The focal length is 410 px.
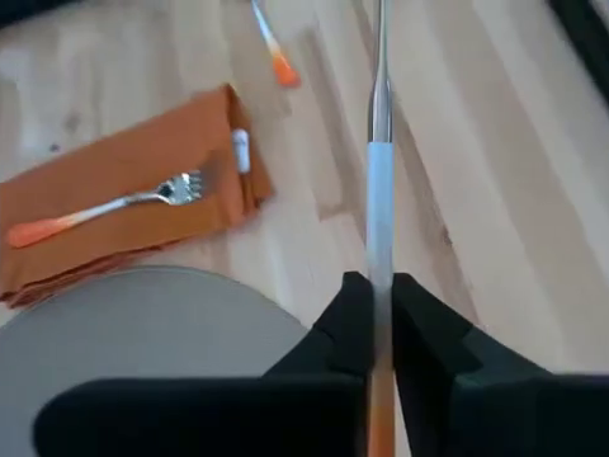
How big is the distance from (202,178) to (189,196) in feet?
0.055

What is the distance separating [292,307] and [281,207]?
3.09 inches

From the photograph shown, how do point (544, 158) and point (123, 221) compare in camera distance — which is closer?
point (544, 158)

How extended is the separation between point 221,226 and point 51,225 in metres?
0.146

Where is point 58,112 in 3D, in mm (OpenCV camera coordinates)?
(-236, -112, 414)

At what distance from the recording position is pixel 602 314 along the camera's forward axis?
0.806ft

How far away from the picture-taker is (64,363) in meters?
0.325

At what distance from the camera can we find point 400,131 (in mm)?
320

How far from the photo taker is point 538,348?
0.249 metres

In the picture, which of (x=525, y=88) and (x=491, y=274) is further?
(x=525, y=88)

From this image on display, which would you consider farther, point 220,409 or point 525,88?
point 525,88

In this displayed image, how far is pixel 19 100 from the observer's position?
0.432m

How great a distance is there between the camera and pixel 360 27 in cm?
36.0

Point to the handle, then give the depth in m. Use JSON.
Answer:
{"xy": [374, 269], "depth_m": 0.099}

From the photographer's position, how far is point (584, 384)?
0.033 meters

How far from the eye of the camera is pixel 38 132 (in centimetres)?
41.1

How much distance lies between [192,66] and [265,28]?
0.077 m

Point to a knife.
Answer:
[378, 114]

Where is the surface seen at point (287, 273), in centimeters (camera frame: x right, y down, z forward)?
(-1.2, 3.3, 30.6)
